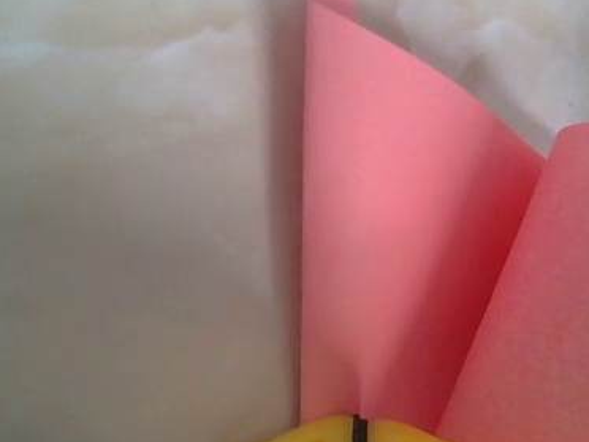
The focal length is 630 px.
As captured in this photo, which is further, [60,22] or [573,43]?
[573,43]

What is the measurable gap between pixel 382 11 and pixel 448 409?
0.062m

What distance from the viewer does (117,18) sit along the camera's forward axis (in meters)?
0.070

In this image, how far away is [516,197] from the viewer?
0.105 m

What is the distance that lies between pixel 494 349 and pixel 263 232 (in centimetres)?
4.0

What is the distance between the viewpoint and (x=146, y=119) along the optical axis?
0.073 meters

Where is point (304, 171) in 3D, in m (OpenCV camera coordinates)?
(0.002, -0.007, 0.085)

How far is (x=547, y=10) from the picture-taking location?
4.45 inches

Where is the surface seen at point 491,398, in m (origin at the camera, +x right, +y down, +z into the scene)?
(0.030, 0.027, 0.091)

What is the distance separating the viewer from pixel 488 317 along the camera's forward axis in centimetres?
9.7

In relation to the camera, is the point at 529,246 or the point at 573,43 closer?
the point at 529,246

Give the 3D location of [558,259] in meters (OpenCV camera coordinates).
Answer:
(0.039, 0.006, 0.089)

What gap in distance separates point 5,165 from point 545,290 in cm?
7.2

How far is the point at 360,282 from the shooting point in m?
0.087

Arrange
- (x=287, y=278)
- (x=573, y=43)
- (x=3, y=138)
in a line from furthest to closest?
(x=573, y=43) > (x=287, y=278) > (x=3, y=138)

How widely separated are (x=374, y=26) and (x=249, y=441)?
61 mm

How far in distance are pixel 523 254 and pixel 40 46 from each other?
0.072 metres

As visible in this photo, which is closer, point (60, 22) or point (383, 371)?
point (60, 22)

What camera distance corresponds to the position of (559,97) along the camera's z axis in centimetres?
11.8

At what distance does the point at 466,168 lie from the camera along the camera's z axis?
0.096 m

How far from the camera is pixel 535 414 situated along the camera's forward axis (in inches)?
3.37

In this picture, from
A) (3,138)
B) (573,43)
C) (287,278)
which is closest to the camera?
(3,138)

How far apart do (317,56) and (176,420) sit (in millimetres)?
50
